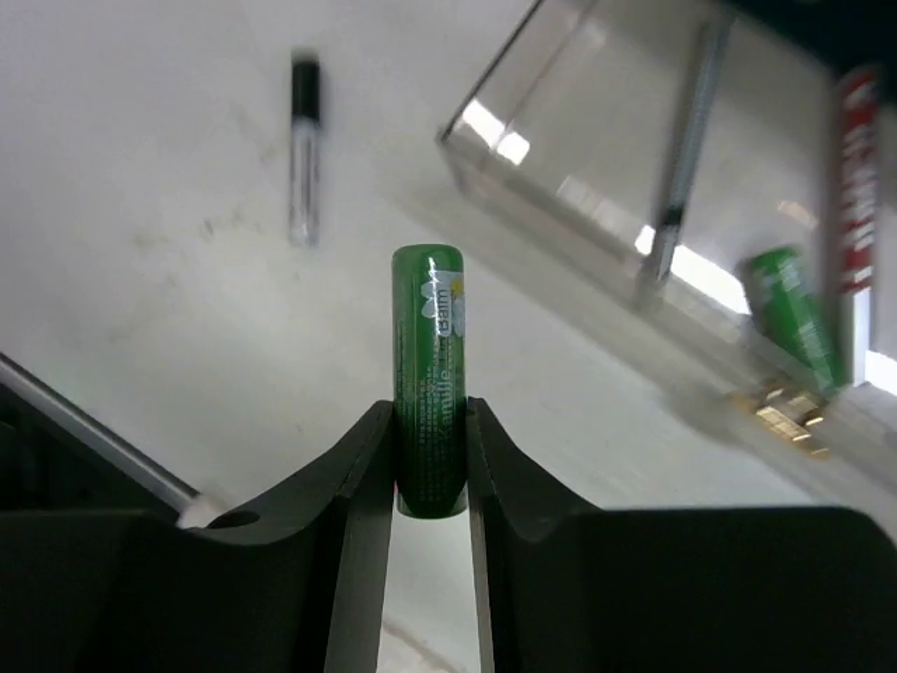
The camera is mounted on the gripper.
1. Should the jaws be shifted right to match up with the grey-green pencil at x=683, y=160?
Yes.
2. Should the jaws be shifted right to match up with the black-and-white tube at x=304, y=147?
No.
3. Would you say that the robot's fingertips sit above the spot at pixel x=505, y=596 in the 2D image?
Yes.
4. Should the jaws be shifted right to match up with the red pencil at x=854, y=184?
Yes.
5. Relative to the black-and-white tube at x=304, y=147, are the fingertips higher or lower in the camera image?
Lower.
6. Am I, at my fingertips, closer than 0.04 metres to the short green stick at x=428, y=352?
Yes.
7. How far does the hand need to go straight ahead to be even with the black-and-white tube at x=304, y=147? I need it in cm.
About 16.4 centimetres.
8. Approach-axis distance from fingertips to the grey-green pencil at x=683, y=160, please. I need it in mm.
About 143 millimetres.
